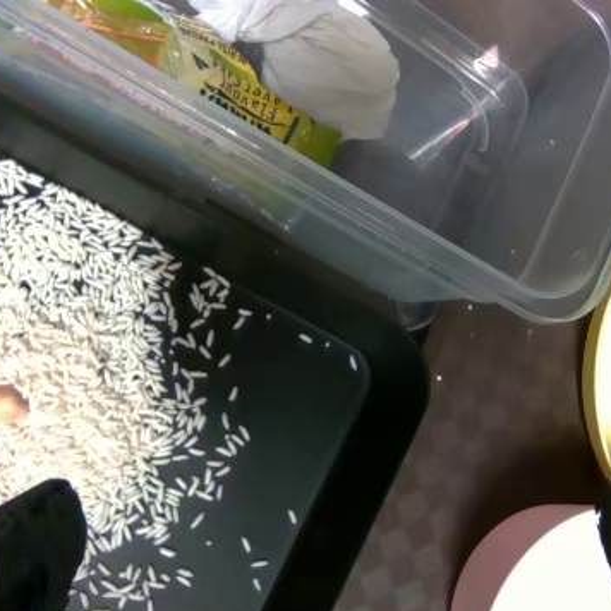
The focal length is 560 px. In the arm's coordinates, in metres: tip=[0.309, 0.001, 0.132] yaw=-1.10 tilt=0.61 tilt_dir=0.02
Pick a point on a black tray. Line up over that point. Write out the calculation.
Black tray: pixel (357, 429)
Spot straight below the gripper: (234, 422)
Error right in the image ≈ 0.052 m
Error up in the image ≈ -0.004 m
Image right, in the arm's axes = (cos(yaw), sin(yaw)) = (cos(-1.10), sin(-1.10)) = (0.454, -0.891)
Image up, in the arm's axes = (-sin(yaw), cos(yaw)) = (0.891, 0.454)
Move = error right · image right + error up · image up = 0.052 · (0.454, -0.891) + (-0.004) · (0.891, 0.454) = (0.020, -0.048) m
Target = tip + move = (0.309, 0.001) + (0.020, -0.048) = (0.329, -0.047) m
Distance to move = √(0.020² + (-0.048)²) = 0.052 m
Already lined up (within 0.02 m)? 0.052 ≥ 0.02, so no
